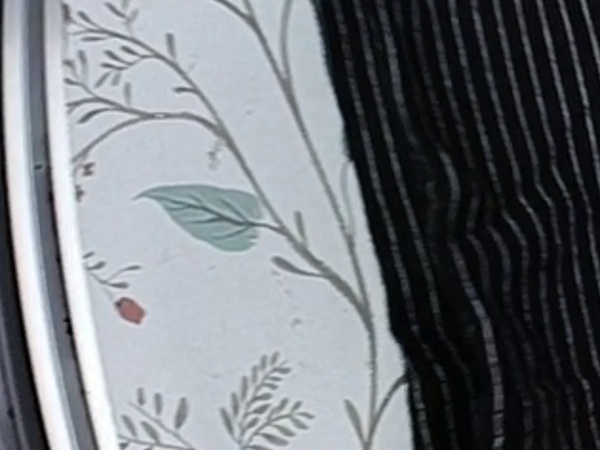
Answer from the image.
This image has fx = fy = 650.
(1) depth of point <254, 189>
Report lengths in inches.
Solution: roughly 6.1 inches
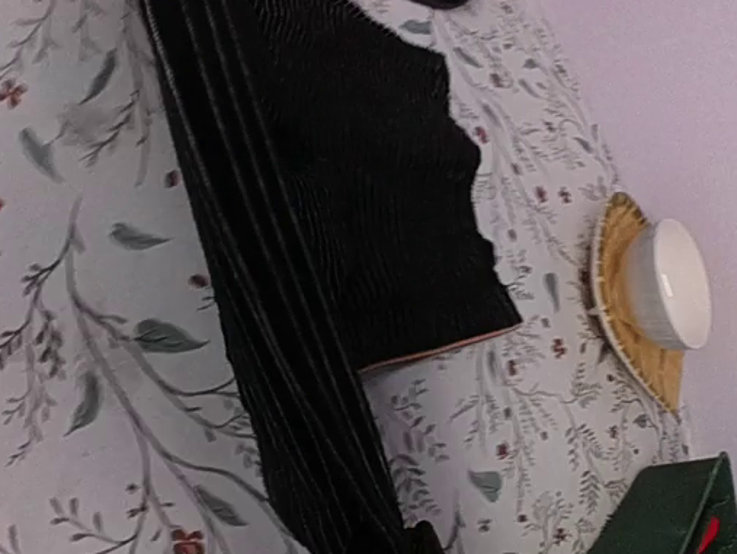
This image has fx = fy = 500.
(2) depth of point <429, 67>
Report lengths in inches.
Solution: roughly 13.0 inches
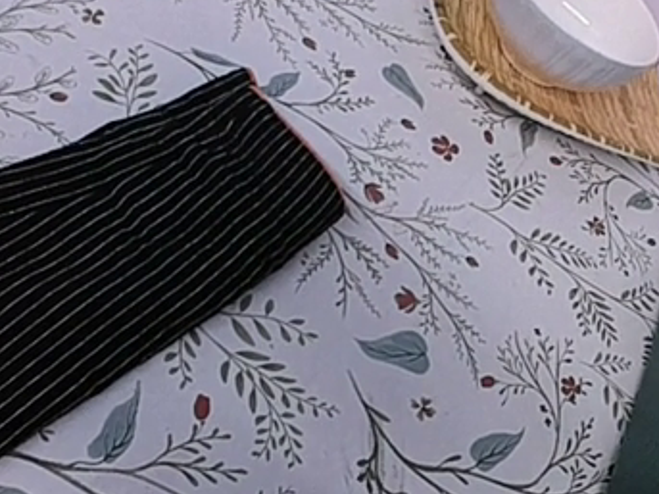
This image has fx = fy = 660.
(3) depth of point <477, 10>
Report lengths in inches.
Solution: roughly 15.4 inches
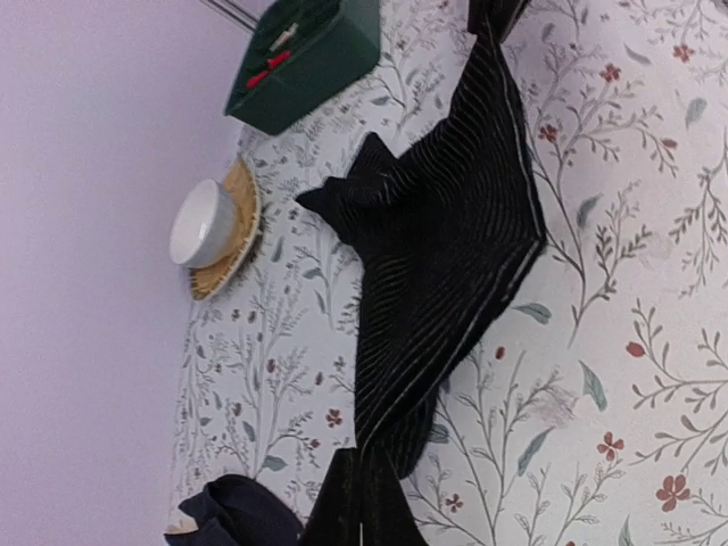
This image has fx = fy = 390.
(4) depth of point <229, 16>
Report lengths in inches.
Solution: roughly 27.5 inches
